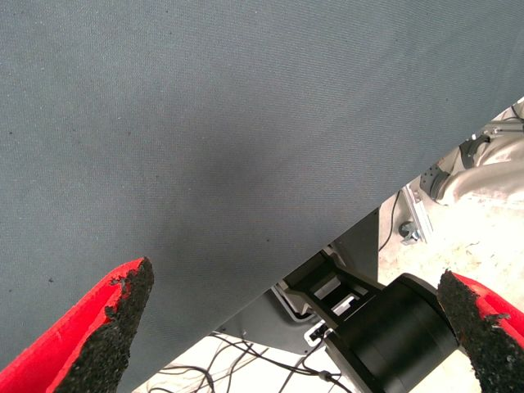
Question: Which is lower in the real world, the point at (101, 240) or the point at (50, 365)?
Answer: point at (101, 240)

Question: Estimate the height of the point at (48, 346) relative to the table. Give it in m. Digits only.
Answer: 0.094

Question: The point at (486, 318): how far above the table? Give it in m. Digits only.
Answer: 0.114

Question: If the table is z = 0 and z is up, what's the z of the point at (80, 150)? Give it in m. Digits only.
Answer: 0.000

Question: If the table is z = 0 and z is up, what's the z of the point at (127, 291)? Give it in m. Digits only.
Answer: 0.081

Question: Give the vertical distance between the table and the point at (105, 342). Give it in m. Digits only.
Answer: 0.091

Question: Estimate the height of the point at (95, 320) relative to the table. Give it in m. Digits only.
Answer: 0.089

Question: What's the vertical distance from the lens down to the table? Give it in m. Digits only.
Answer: 0.161

